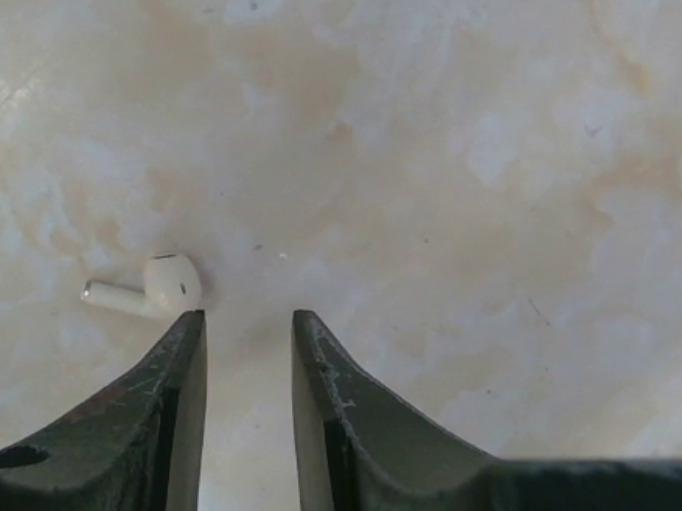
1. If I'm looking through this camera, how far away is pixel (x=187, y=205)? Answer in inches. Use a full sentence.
From the lens, pixel (x=187, y=205) is about 7in away.
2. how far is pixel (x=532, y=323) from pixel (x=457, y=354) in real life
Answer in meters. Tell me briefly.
Straight-line distance, pixel (x=457, y=354) to pixel (x=532, y=323): 0.03m.
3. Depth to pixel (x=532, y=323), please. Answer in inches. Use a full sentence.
The range from the camera to pixel (x=532, y=323) is 9in.
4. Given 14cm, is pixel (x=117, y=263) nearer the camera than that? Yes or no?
No
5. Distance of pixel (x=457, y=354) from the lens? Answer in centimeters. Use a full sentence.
Pixel (x=457, y=354) is at a depth of 22cm.
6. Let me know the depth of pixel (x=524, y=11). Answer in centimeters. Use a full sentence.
Pixel (x=524, y=11) lies at roughly 20cm from the camera.
